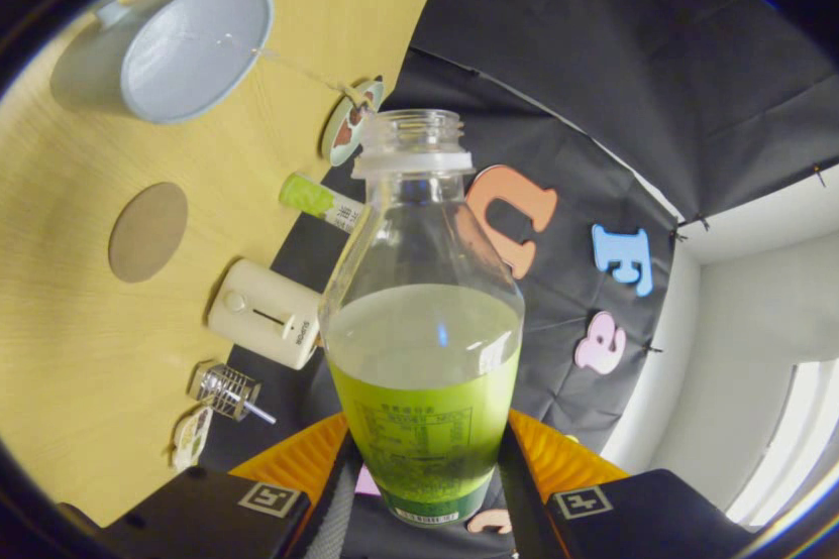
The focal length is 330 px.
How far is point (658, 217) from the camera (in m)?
1.16
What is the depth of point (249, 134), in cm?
33.8
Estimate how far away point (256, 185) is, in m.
0.46
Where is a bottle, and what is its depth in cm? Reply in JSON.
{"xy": [423, 303], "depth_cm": 7.8}
